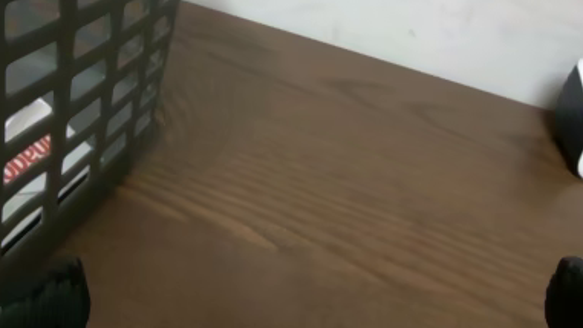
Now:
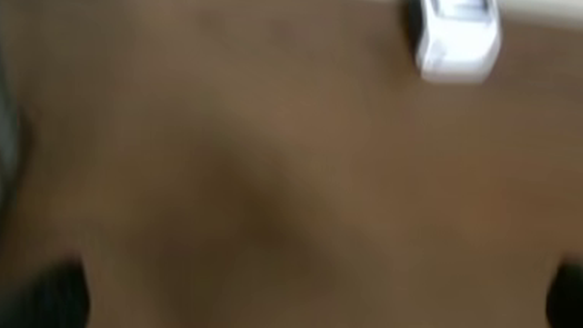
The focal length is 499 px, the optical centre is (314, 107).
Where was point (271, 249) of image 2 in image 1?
[409, 314]
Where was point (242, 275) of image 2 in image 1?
out of view
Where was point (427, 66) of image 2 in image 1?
out of view
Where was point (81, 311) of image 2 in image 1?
on the gripper
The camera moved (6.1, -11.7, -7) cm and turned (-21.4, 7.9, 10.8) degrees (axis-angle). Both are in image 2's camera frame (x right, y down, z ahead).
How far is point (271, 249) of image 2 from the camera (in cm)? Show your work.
In image 1: (409, 314)
Lens distortion: small
Corrected for the turn = (409, 314) rotated by (21.4, -7.9, -10.8) degrees = (351, 103)
Shift in y = 103 − 249 = -146 px
Pixels from centre = 103 − 107 = -4 px
Depth = (focal length × move down − pixels from centre × move ahead) / shift = (499 × (-11.7) − (-4) × (-7)) / (-146) = (-5838.3 − 28) / (-146) = -5866.3 / (-146) = 40.2 cm
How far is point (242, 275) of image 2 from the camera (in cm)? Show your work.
In image 1: out of view, so can't triangulate
Depth by eye ≈ 38.8 cm
